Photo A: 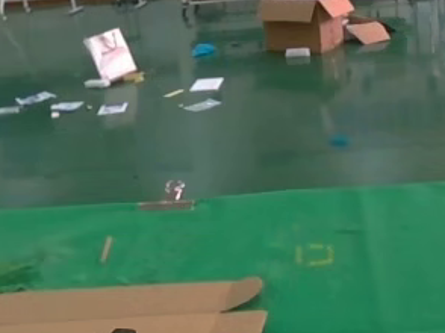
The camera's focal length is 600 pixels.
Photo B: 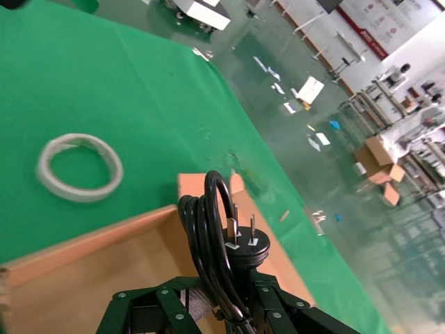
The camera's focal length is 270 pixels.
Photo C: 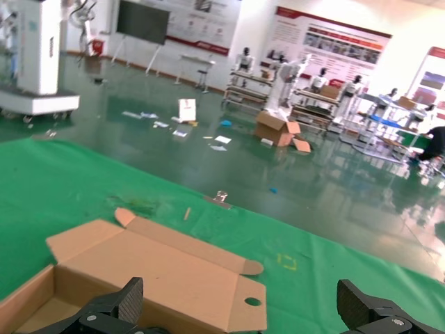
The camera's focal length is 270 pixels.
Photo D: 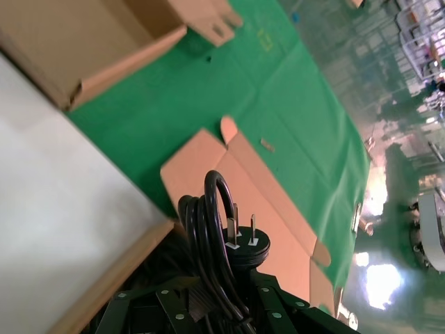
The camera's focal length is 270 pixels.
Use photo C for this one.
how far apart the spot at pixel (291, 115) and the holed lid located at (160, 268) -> 6.12 m
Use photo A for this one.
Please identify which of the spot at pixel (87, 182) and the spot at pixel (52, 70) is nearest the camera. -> the spot at pixel (87, 182)
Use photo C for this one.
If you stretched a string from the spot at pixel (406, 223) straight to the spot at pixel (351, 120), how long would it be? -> 3.74 m
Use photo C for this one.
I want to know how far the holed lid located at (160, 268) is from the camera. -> 0.41 m
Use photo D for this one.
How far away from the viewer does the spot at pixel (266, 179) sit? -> 0.44 m
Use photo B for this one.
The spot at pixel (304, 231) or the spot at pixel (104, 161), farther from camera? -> the spot at pixel (304, 231)
